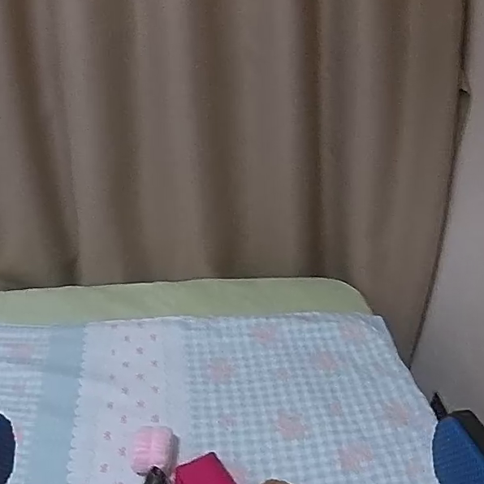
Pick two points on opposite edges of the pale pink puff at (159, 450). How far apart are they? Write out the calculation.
Actual span ~ 6.7 cm
Endpoints: (128, 450), (178, 450)
Span in the image = 178 - 128 = 50 px
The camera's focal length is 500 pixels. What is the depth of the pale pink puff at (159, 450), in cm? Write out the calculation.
Depth = focal length * actual span / span in the image = 500 * 6.7 / 50 = 67.0 cm
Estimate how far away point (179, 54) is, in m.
0.82
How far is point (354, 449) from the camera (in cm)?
66.0
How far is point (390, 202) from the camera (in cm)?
92.2
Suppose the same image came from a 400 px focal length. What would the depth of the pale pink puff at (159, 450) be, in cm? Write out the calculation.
Depth = focal length * actual span / span in the image = 400 * 6.7 / 50 = 53.6 cm
